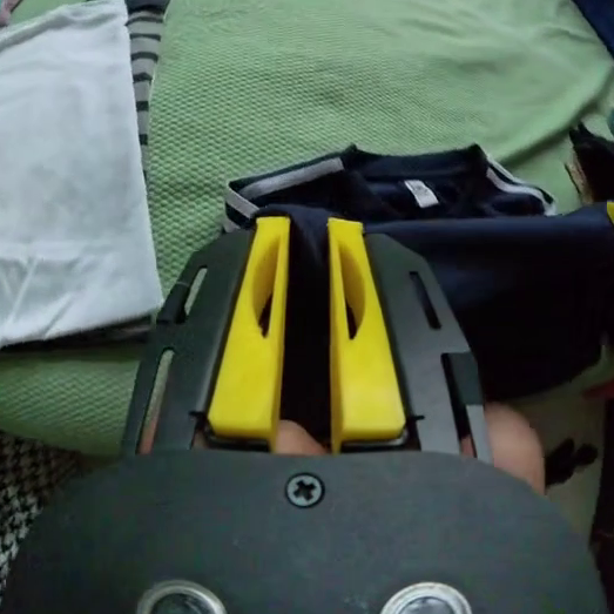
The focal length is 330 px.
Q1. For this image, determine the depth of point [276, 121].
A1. Roughly 31.2 cm from the viewpoint.

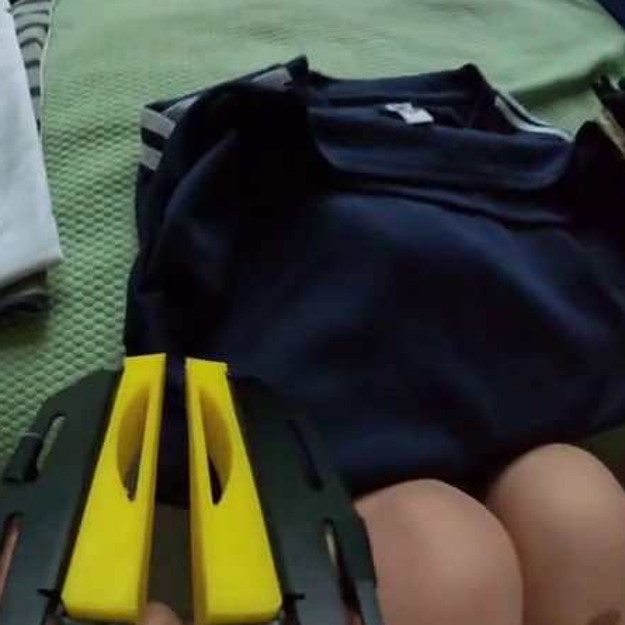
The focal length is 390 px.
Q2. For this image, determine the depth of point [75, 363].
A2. Roughly 20.7 cm from the viewpoint.

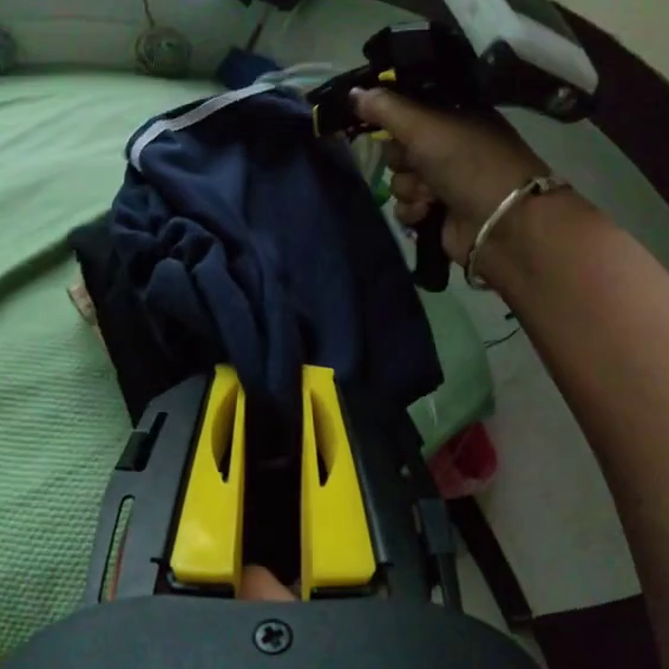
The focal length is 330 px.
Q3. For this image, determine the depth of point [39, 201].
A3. Roughly 34.7 cm from the viewpoint.

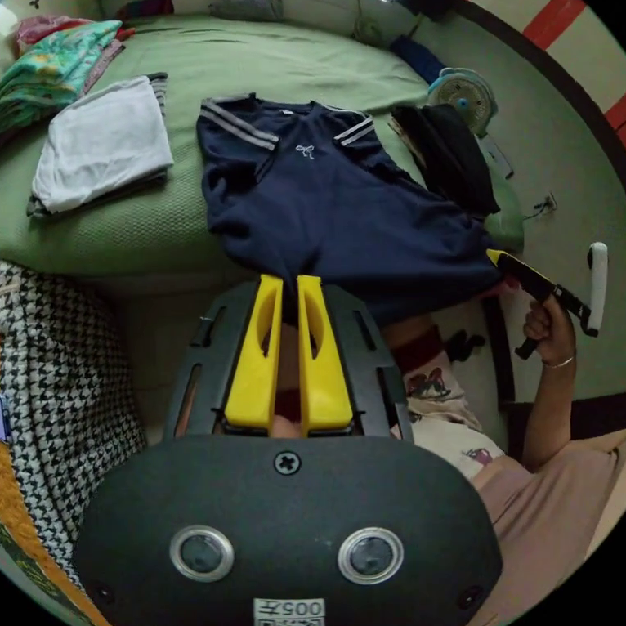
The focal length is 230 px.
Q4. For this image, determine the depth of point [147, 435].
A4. Roughly 60.4 cm from the viewpoint.

